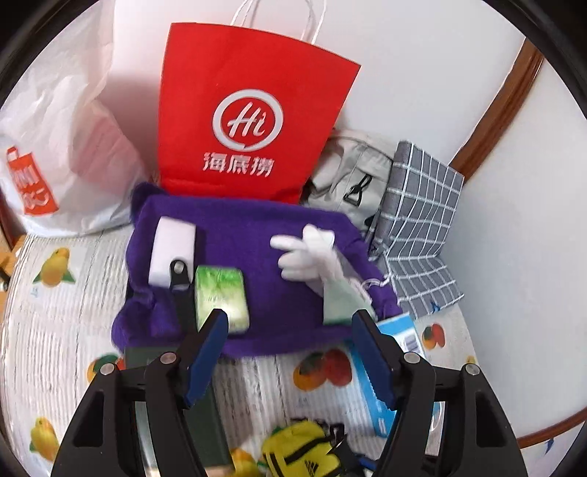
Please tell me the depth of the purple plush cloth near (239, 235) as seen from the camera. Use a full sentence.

The purple plush cloth near (239, 235) appears at a camera distance of 32.7 cm.

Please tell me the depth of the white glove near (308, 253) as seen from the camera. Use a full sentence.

The white glove near (308, 253) appears at a camera distance of 31.2 cm.

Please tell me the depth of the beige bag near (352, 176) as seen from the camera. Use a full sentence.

The beige bag near (352, 176) appears at a camera distance of 36.1 cm.

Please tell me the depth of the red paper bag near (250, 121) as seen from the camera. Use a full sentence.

The red paper bag near (250, 121) appears at a camera distance of 23.7 cm.

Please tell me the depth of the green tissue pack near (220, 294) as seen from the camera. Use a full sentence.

The green tissue pack near (220, 294) appears at a camera distance of 24.0 cm.

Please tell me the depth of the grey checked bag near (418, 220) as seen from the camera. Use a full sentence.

The grey checked bag near (418, 220) appears at a camera distance of 37.5 cm.

